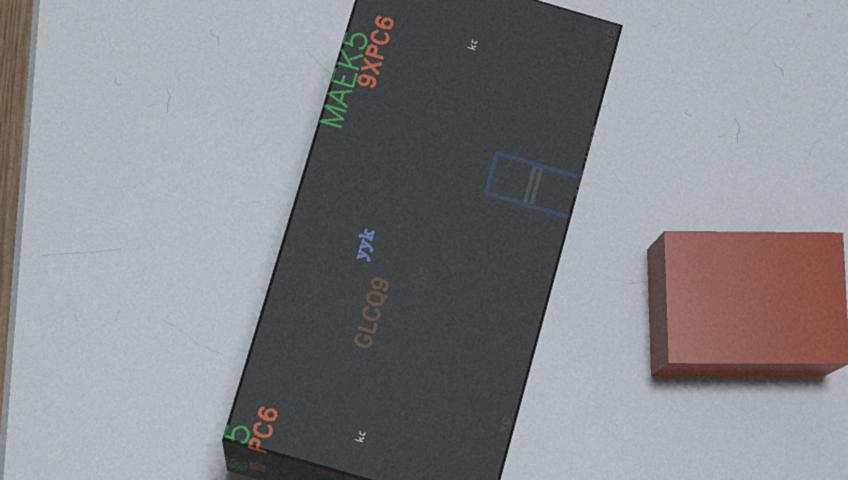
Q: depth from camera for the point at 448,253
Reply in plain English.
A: That's 46.6 cm.
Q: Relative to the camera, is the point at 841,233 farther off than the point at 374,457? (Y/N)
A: Y
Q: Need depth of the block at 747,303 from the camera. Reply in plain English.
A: Around 52.4 cm.
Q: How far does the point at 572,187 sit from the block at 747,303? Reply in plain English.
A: I get 7.8 cm.
